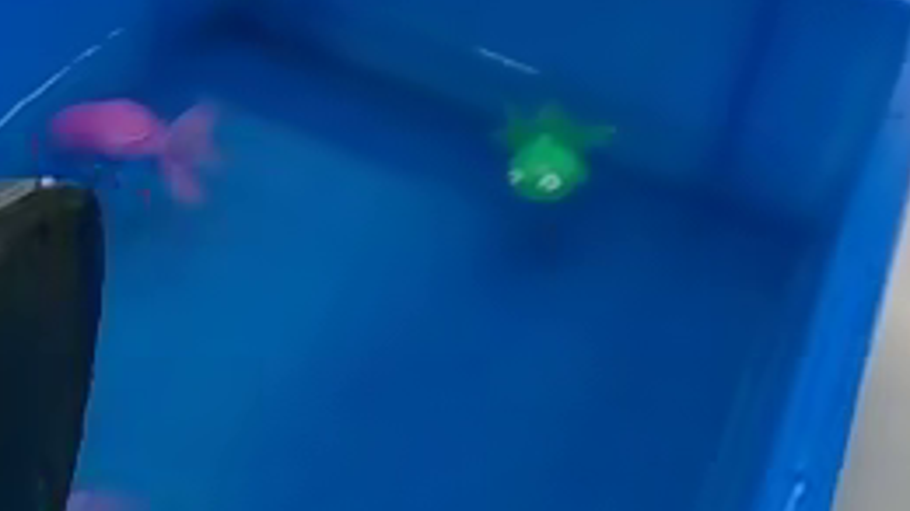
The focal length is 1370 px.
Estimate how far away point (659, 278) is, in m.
0.32
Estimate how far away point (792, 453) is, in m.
0.19
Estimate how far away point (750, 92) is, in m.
0.32
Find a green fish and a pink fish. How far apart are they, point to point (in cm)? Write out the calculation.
Green fish: pixel (551, 145), depth ≈ 33.5 cm
Pink fish: pixel (117, 127), depth ≈ 31.8 cm
Gap across the image ≈ 10.2 cm
Depth gap = 33.5 - 31.8 = 1.7 cm
Distance = sqrt(gap across the image^2 + depth gap^2) = sqrt(10.2^2 + 1.7^2) = 10.3 cm
